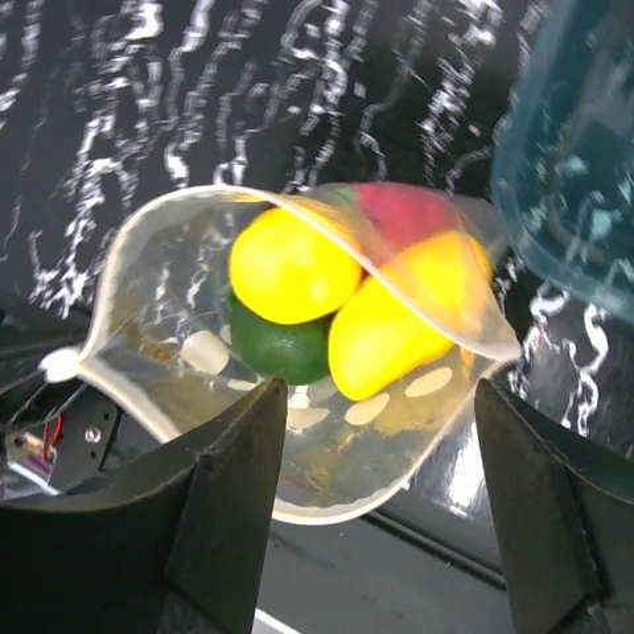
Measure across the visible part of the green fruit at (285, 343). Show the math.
True span ~ 6.0 cm
Endpoints: (231, 330), (325, 353)
Span in the image = sqrt((325 - 231)**2 + (353 - 330)**2) = 97 px
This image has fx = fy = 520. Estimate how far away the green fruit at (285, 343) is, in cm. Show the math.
Distance = focal length * true span / span in the image = 520 * 6.0 / 97 = 32.2 cm
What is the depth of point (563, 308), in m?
0.40
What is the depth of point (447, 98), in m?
0.41
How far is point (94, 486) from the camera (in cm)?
7.5
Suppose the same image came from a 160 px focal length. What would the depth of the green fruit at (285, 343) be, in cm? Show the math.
Distance = focal length * true span / span in the image = 160 * 6.0 / 97 = 9.9 cm
